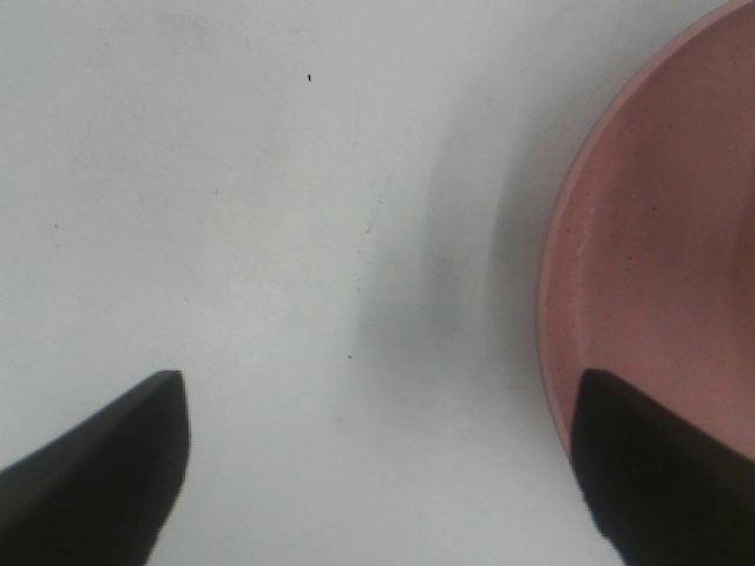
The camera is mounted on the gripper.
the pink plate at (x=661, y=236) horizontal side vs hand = right
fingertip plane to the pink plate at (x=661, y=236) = 3.5 inches
